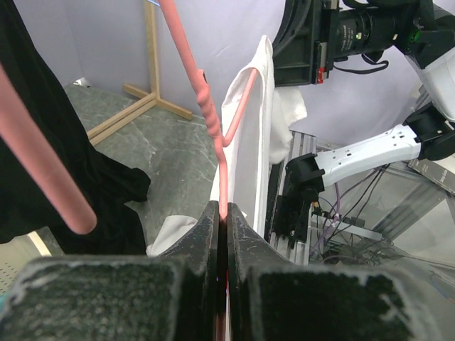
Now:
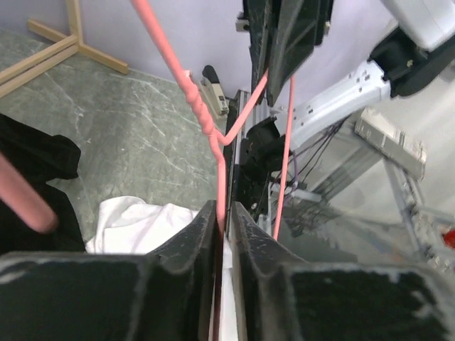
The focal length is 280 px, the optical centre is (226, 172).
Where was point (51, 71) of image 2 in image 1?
[135, 120]
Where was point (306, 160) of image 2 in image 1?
[359, 196]
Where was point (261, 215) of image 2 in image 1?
[299, 242]
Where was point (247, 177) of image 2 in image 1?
[288, 207]
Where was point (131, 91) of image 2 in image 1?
[193, 133]
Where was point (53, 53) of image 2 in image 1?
[138, 107]
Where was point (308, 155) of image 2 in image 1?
[361, 190]
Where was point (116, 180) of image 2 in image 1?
[175, 205]
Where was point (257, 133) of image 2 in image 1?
[295, 164]
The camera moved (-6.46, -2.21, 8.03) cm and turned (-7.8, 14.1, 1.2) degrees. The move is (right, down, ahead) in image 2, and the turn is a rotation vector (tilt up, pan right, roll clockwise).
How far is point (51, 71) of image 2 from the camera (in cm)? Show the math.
Match in image 1: (135, 120)
Lens distortion: small
Without the rotation = (135, 120) rotated by (7.8, -14.1, -1.2) degrees = (43, 73)
Shift in x = 43 - 51 = -8 px, too small to triangulate
Estimated depth ≈ 63.1 cm
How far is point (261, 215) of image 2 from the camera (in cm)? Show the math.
Match in image 1: (299, 242)
Lens distortion: small
Without the rotation = (299, 242) rotated by (7.8, -14.1, -1.2) degrees = (229, 200)
Shift in x = 229 - 261 = -32 px
Pixels from centre = 229 - 226 = 3 px
Depth = (focal length * move right - pixels from centre * move ahead) / shift = (280 * (-6.46) - 3 * 8.03) / (-32) = (-1808.8 - 24.09) / (-32) = -1832.89 / (-32) = 57.3 cm
